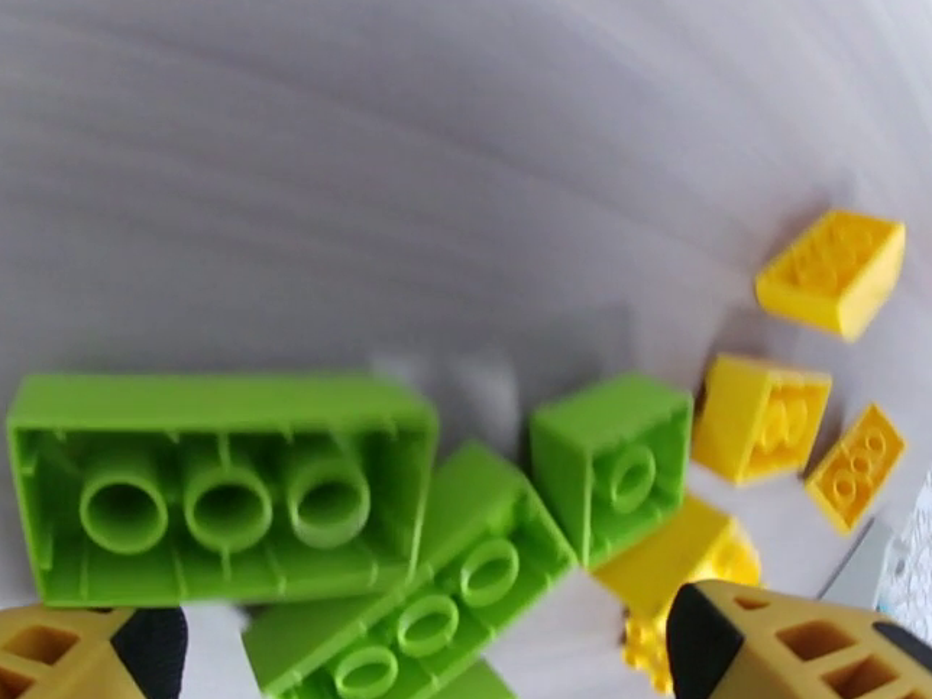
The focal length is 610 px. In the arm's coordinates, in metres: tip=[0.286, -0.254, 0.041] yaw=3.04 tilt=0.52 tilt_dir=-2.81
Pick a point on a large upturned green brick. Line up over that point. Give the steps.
Large upturned green brick: at (220, 504)
Where the gripper would land: (386, 608)
Offset right in the picture ≈ -0.025 m
Offset up in the picture ≈ 0.024 m
Picture right, in the arm's axes = (cos(yaw), sin(yaw)) = (cos(3.04), sin(3.04)) = (-0.995, 0.101)
Picture up, in the arm's axes = (-sin(yaw), cos(yaw)) = (-0.101, -0.995)
Move = offset right × picture right + offset up × picture up = -0.025 × (-0.995, 0.101) + 0.024 × (-0.101, -0.995) = (0.022, -0.026) m
New position = tip + move = (0.286, -0.254) + (0.022, -0.026) = (0.308, -0.280) m
Length of the move = √(0.022² + (-0.026)²) = 0.034 m
Lined up already (within 0.02 m)? 0.034 ≥ 0.02, so no
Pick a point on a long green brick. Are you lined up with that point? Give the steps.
Long green brick: at (418, 607)
Where the gripper would land: (386, 608)
Offset right in the picture ≈ 0.007 m
Offset up in the picture ≈ -0.004 m
Picture right, in the arm's axes = (cos(yaw), sin(yaw)) = (cos(3.04), sin(3.04)) = (-0.995, 0.101)
Picture up, in the arm's axes = (-sin(yaw), cos(yaw)) = (-0.101, -0.995)
Move = offset right × picture right + offset up × picture up = 0.007 × (-0.995, 0.101) + (-0.004) × (-0.101, -0.995) = (-0.007, 0.005) m
New position = tip + move = (0.286, -0.254) + (-0.007, 0.005) = (0.279, -0.249) m
Length of the move = √((-0.007)² + 0.005²) = 0.009 m
Lined up (within 0.02 m)? 0.009 < 0.02, so yes
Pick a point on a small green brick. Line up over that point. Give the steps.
Small green brick: at (612, 462)
Where the gripper would land: (386, 608)
Offset right in the picture ≈ 0.054 m
Offset up in the picture ≈ 0.015 m
Picture right, in the arm's axes = (cos(yaw), sin(yaw)) = (cos(3.04), sin(3.04)) = (-0.995, 0.101)
Picture up, in the arm's axes = (-sin(yaw), cos(yaw)) = (-0.101, -0.995)
Move = offset right × picture right + offset up × picture up = 0.054 × (-0.995, 0.101) + 0.015 × (-0.101, -0.995) = (-0.055, -0.009) m
New position = tip + move = (0.286, -0.254) + (-0.055, -0.009) = (0.231, -0.263) m
Length of the move = √((-0.055)² + (-0.009)²) = 0.056 m
Lined up already (within 0.02 m)? 0.056 ≥ 0.02, so no
